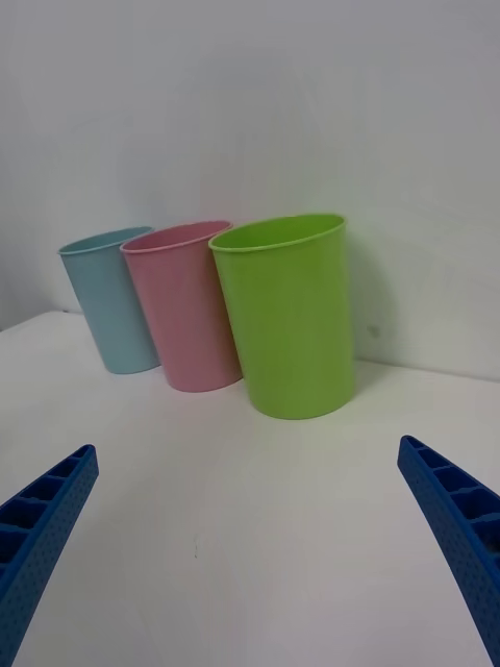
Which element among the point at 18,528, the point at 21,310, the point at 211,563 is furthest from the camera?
the point at 21,310

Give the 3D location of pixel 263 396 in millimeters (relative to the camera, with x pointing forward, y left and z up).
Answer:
(523, -22, -76)

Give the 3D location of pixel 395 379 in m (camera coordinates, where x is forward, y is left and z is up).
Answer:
(0.553, -0.202, -0.058)

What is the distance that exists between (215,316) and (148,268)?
0.110 meters

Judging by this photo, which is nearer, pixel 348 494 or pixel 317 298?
pixel 348 494

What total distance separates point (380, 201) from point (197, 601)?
0.464 m

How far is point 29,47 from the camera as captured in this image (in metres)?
0.737

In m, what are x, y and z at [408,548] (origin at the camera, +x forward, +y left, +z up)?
(0.330, -0.133, -0.173)

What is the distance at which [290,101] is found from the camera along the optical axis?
513 millimetres

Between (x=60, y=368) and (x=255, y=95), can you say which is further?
(x=60, y=368)

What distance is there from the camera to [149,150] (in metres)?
0.681

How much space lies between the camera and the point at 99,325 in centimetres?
68.7

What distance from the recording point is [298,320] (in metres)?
0.453

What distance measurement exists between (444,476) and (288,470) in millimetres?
329

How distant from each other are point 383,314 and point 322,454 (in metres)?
0.226

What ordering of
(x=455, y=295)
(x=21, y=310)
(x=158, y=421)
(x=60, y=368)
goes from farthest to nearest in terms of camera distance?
(x=21, y=310)
(x=60, y=368)
(x=158, y=421)
(x=455, y=295)

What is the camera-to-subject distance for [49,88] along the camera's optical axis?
752 millimetres

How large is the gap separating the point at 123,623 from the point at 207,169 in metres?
0.579

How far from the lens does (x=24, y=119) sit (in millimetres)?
831

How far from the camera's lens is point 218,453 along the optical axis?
48.5 cm

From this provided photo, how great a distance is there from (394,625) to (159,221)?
0.661m

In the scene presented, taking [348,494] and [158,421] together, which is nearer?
[348,494]

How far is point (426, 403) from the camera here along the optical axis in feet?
1.614
